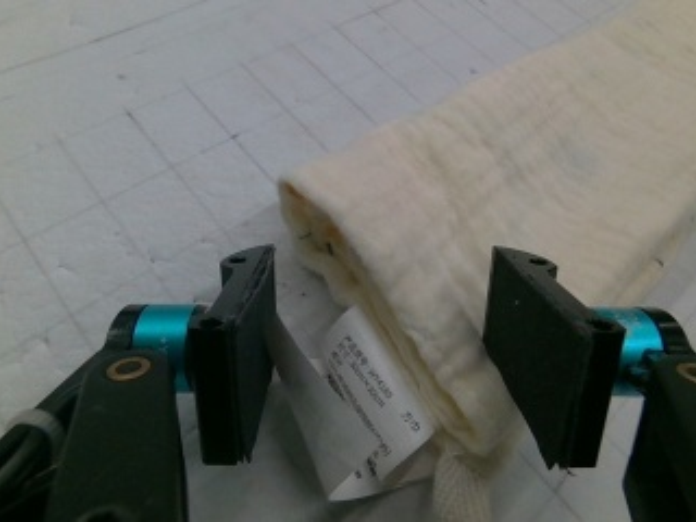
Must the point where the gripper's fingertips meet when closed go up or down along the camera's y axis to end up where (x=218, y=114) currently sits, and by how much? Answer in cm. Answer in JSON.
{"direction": "up", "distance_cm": 4.9}

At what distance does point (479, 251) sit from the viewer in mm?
110

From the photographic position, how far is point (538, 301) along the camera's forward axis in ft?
0.244

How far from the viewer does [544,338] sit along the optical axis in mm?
72

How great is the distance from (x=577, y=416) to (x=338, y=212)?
2.52 inches

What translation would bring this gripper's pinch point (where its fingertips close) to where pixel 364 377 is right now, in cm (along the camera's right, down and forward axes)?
(-0.4, 1.7, -1.7)

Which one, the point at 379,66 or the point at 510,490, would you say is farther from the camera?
the point at 379,66

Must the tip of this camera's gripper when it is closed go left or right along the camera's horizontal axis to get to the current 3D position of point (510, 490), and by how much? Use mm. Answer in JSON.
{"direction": "right", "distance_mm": 27}

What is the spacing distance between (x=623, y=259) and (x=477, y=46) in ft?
0.345

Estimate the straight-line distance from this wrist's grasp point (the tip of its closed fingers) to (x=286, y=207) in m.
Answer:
0.030

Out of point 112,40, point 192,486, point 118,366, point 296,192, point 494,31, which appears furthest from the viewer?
point 494,31

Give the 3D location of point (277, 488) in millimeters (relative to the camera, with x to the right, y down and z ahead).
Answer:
(-14, 45, 93)

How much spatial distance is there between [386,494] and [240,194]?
8.0 cm

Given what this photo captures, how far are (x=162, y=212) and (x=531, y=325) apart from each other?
3.57 inches

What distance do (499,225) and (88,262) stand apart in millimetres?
99

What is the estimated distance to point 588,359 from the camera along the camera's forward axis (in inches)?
2.52

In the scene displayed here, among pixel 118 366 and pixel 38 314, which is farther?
pixel 38 314

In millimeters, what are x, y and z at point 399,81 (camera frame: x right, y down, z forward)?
(17, -60, 158)

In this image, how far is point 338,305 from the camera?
0.113m

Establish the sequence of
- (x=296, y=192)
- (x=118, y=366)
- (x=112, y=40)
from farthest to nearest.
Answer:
(x=112, y=40)
(x=296, y=192)
(x=118, y=366)

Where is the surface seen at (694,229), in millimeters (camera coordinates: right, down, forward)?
(107, -10, 147)

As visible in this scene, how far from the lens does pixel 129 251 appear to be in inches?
4.41

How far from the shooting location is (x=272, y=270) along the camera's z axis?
3.40 inches

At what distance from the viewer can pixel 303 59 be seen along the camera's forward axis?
15.5 cm

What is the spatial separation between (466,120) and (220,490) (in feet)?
0.365

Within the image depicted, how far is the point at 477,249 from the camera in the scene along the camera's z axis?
0.110 m

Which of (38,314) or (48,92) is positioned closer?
(38,314)
